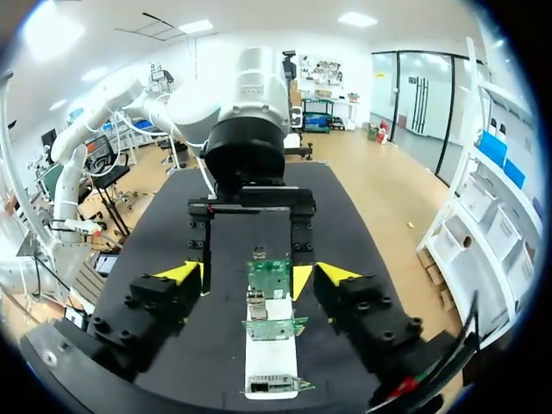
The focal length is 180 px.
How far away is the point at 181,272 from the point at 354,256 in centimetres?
37.8

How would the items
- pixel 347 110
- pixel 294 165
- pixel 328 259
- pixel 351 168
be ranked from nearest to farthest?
pixel 328 259
pixel 294 165
pixel 351 168
pixel 347 110

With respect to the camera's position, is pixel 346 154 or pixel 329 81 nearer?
pixel 346 154

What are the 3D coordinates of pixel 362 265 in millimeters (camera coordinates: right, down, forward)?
(211, 139, 338)

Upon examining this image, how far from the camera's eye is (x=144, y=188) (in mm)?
2129

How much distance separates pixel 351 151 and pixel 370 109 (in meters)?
2.07

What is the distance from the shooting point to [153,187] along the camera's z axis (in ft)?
6.97

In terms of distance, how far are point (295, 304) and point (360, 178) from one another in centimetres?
212.3

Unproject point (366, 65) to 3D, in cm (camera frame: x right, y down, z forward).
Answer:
(239.8, -319.0, 288.6)

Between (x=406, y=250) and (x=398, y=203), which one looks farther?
(x=398, y=203)

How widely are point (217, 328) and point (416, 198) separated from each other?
7.745 ft

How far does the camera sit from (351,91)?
3333 millimetres

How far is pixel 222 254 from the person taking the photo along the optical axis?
39.2 cm

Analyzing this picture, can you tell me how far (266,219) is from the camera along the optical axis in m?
0.48

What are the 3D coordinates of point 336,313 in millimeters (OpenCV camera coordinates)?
(35, 54, 71)

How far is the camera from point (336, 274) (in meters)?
0.09

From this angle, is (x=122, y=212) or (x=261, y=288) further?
(x=122, y=212)

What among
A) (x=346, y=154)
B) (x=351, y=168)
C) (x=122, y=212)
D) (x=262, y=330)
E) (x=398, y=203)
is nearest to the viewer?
(x=262, y=330)

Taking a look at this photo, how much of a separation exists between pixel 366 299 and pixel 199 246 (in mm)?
157

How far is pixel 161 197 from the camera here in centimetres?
58.3

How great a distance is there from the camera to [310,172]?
667mm

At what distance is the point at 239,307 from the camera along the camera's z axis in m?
0.29

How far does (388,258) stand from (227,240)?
1287 millimetres
